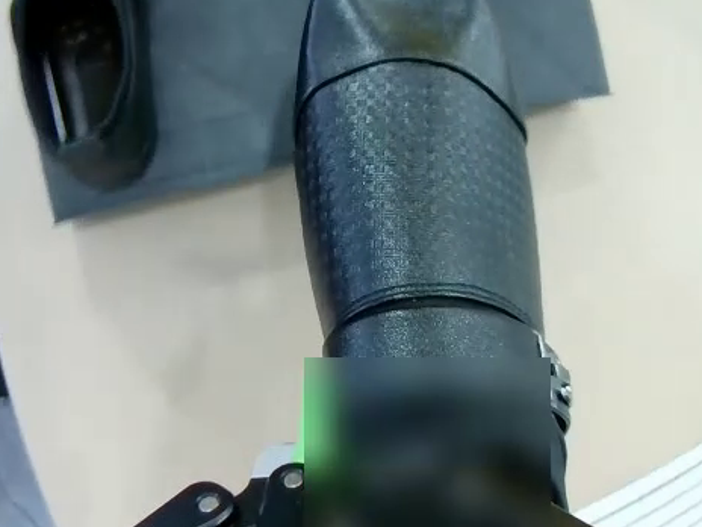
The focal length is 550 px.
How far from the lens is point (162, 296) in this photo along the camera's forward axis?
406 millimetres

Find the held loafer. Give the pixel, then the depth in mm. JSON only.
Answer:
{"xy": [410, 143], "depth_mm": 152}

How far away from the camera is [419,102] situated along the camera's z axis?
156 millimetres

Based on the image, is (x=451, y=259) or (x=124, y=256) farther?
(x=124, y=256)

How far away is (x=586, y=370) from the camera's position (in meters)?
0.45

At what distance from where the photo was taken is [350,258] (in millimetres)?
148

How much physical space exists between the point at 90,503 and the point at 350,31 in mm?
406

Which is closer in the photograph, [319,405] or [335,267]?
[319,405]

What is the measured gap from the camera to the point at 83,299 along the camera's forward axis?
0.40 m

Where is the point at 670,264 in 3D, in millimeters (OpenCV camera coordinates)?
(308, 2, 469)

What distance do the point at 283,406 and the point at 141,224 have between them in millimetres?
179

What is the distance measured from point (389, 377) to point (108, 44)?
31.1 centimetres

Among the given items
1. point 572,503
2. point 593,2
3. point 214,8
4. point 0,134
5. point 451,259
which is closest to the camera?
point 451,259

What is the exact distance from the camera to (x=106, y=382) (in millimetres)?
395

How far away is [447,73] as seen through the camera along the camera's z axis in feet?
0.53

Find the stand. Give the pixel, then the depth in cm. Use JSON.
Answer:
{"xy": [232, 53], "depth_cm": 34.5}

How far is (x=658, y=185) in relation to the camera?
47.4cm

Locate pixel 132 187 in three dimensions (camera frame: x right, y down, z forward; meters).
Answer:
(-0.146, -0.051, 0.346)

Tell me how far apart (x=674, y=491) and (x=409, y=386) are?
2.278 ft
